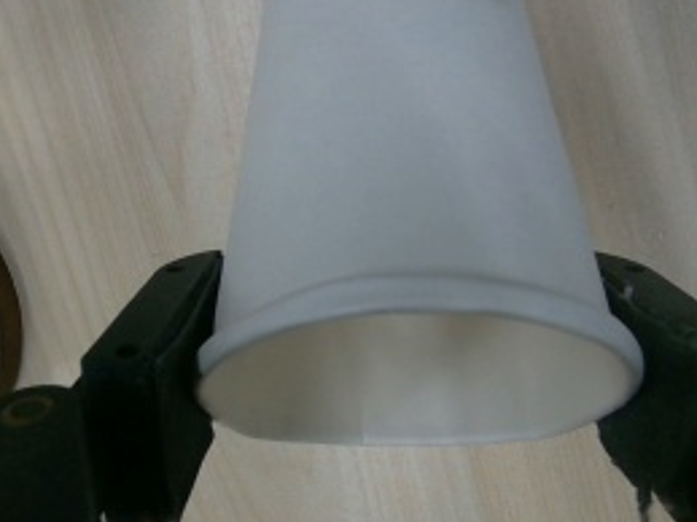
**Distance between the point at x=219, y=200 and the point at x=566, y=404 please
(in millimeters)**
136 mm.

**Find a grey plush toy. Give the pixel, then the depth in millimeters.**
I don't see a grey plush toy.

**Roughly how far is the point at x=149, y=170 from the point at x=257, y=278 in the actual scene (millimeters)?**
144 mm.

